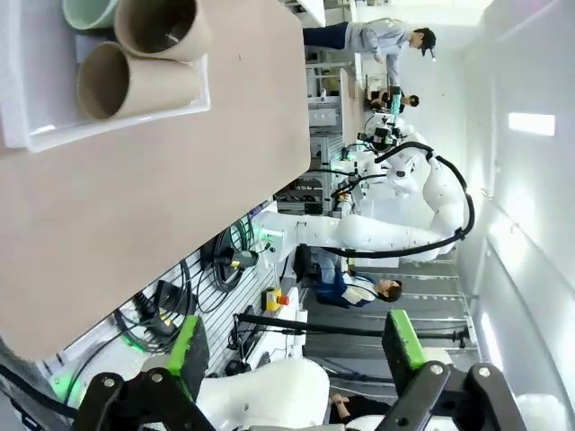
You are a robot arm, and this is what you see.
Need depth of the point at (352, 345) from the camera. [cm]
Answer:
384.4 centimetres
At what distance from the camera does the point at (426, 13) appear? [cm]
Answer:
381.5 centimetres
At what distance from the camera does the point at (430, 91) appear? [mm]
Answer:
4486 millimetres
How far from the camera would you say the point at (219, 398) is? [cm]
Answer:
42.1 centimetres
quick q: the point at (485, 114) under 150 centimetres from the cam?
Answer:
nope
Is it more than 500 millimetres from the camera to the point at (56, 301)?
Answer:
nope
